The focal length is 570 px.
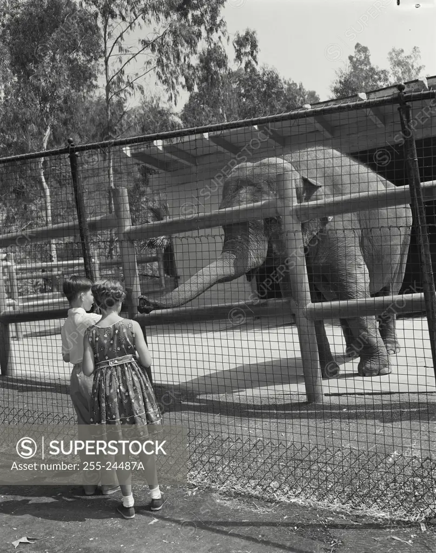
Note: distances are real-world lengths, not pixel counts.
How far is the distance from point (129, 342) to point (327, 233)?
3.67 m

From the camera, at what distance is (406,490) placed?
3.08m

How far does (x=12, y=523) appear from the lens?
3080mm

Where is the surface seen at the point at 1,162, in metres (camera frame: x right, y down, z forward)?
(-1.81, -0.96, 4.79)

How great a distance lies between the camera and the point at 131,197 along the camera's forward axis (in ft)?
72.5

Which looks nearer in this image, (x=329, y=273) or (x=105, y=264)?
(x=329, y=273)

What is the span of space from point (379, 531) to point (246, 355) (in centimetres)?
473

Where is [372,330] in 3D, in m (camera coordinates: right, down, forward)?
(1.61, 0.56, 5.93)

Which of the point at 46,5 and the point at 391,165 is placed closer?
the point at 391,165

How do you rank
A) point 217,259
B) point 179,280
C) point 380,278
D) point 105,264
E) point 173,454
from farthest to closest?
point 179,280
point 105,264
point 380,278
point 217,259
point 173,454

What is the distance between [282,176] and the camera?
4699mm

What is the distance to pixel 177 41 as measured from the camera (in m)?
23.2

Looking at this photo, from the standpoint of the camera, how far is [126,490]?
306cm

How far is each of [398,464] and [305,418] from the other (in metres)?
1.13

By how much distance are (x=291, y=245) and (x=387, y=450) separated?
179 cm

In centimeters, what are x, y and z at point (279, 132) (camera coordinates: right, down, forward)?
(108, -252, 998)

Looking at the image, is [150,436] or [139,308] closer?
[150,436]

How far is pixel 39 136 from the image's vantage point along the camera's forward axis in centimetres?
2205

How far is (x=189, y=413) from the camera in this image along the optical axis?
4668 millimetres

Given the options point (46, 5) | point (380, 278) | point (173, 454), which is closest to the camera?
point (173, 454)

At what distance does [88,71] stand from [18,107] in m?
3.48

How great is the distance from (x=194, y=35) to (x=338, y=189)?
1947 centimetres

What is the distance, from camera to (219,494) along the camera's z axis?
129 inches
